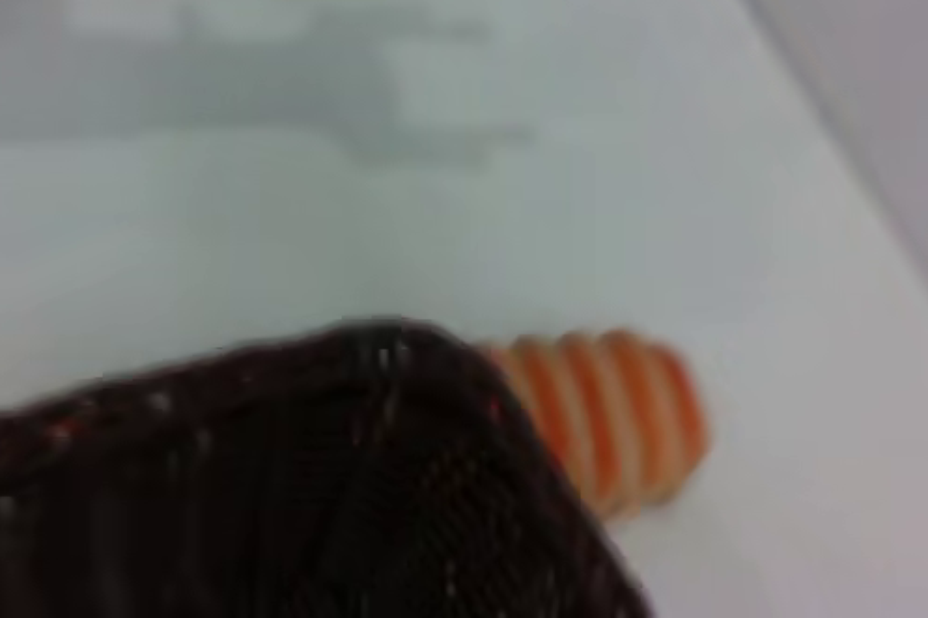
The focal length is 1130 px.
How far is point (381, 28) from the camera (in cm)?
52.2
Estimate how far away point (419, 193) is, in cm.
46.4
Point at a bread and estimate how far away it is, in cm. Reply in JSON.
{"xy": [611, 402], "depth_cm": 37.0}
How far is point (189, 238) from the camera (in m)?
0.419
